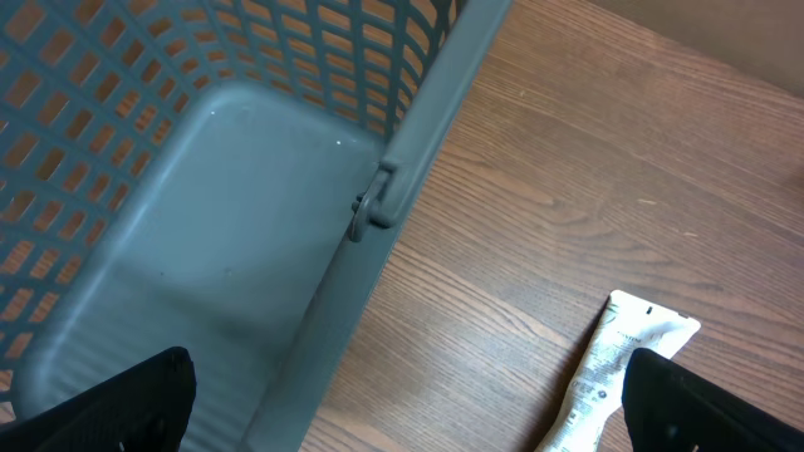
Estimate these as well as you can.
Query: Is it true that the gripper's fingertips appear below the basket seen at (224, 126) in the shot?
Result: Yes.
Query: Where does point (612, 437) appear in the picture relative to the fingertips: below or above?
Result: Point (612, 437) appears below the fingertips in the picture.
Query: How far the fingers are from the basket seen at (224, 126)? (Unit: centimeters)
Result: Something like 39.7 centimeters.
